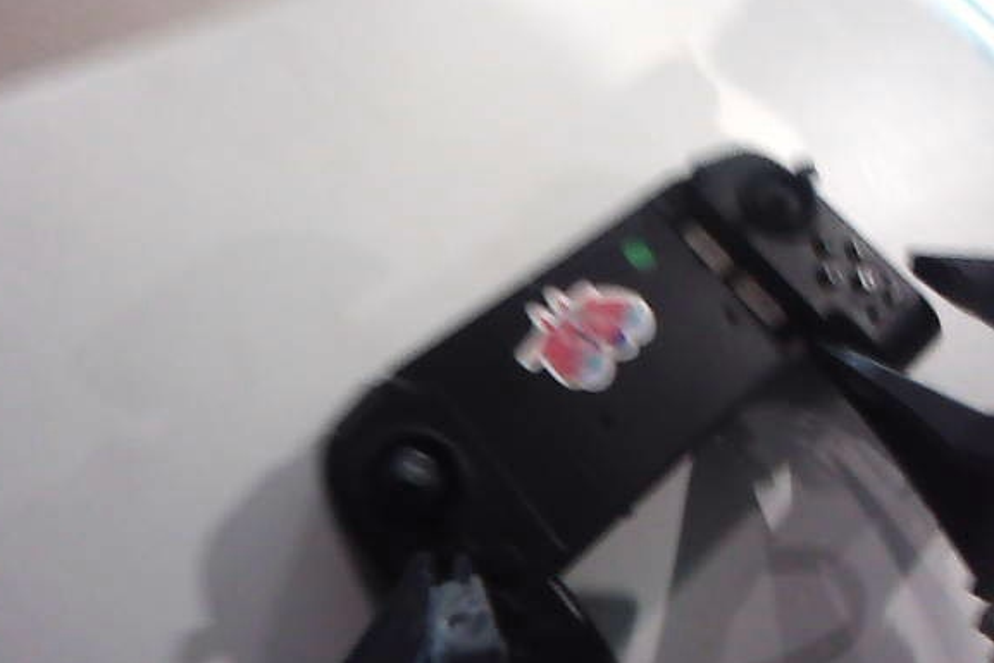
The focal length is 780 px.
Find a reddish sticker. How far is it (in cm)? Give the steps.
Location: (590, 329)
Opposite edges: (533, 323), (639, 348)
Size in the image = sqrt((639 - 533)^2 + (348 - 323)^2) = 109 px
Actual size ≈ 3.8 cm
Distance from the camera = focal length * actual size / size in the image = 780 * 3.8 / 109 = 27.2 cm
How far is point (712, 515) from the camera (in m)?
0.283
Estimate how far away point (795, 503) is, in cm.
29.3
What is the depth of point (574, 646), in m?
0.221
